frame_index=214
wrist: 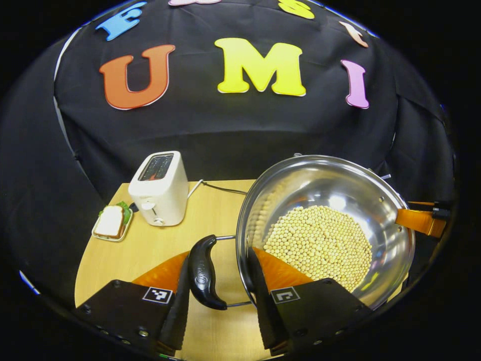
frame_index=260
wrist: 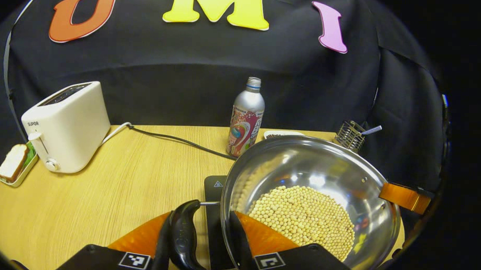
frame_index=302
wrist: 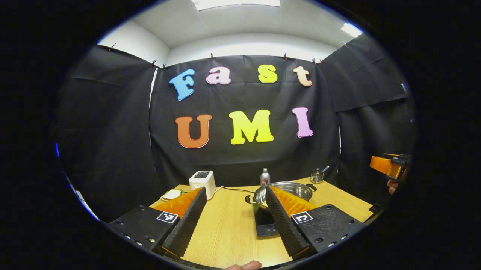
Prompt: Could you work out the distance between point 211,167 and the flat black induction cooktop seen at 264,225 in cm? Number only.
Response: 67.5

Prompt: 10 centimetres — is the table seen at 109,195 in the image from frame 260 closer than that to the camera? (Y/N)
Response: N

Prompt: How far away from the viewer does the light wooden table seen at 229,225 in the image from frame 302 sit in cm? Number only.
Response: 36.1

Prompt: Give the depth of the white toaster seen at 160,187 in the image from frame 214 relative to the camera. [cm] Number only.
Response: 32.9

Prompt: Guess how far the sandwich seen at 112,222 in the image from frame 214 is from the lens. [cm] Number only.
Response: 34.2

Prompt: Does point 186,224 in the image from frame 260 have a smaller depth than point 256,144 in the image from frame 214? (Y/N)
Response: Y

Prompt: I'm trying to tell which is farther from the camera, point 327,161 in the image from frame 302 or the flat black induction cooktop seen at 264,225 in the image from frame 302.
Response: point 327,161 in the image from frame 302

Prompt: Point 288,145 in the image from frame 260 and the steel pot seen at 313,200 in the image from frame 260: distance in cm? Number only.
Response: 10.6

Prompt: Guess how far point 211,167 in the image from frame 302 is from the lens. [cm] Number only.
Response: 90.3

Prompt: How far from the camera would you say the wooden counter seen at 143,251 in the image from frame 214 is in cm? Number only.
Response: 32.6

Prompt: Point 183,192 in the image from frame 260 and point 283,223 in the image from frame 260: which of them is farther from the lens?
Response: point 183,192 in the image from frame 260

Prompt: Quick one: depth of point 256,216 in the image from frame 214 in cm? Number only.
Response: 18.9

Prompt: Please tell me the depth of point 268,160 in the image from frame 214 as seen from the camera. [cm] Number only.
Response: 67.8

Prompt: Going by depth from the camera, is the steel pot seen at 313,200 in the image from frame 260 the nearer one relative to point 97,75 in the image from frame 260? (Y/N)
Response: Y

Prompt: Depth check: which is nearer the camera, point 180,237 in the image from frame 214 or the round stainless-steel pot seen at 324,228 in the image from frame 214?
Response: round stainless-steel pot seen at 324,228 in the image from frame 214

